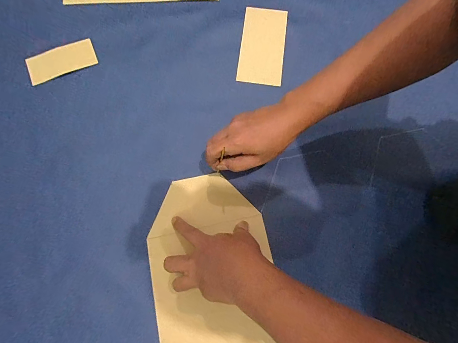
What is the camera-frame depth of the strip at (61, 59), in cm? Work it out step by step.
Edges: (28, 72), (94, 49)
Actual size across the view ≈ 12.8 cm
Size in the image = √((94 - 28)² + (72 - 49)²) = 70 px
Focal length ≈ 260 px
Distance = focal length · actual size / size in the image = 260 · 12.8 / 70 = 47.5 cm
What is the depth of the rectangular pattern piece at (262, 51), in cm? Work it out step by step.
Edges: (267, 8), (258, 84)
Actual size across the view ≈ 14.5 cm
Size in the image = √((267 - 258)² + (84 - 8)²) = 77 px
Distance = focal length · actual size / size in the image = 260 · 14.5 / 77 = 49.0 cm
